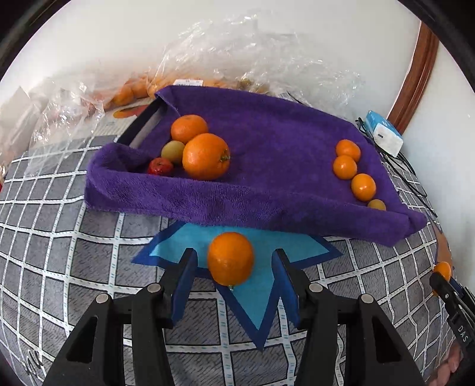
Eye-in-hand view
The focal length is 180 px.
The width across the big orange at (x=230, y=252) works out to 0.03 m.
Between the red apple and the purple towel, the nearer to the camera turns out to be the red apple.
Looking at the big orange at (x=230, y=252) and the yellow-green fruit at (x=172, y=150), the one further back is the yellow-green fruit.
